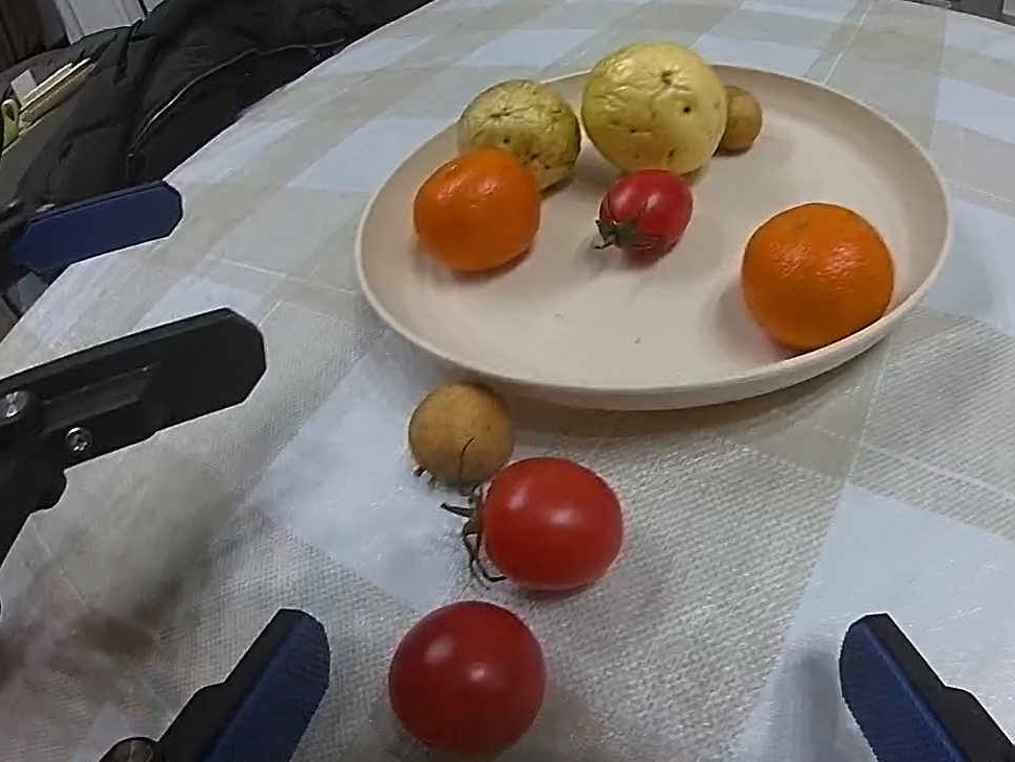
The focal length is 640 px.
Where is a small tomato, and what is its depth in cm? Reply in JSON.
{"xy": [645, 212], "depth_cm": 18.2}
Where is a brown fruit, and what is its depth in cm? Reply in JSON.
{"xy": [462, 431], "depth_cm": 14.5}
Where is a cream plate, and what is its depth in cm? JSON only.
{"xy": [658, 395], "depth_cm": 14.2}
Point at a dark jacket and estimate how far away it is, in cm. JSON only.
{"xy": [220, 61], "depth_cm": 62.8}
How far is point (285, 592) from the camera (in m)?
0.15
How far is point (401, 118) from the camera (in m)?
0.32
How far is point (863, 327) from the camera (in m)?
0.15
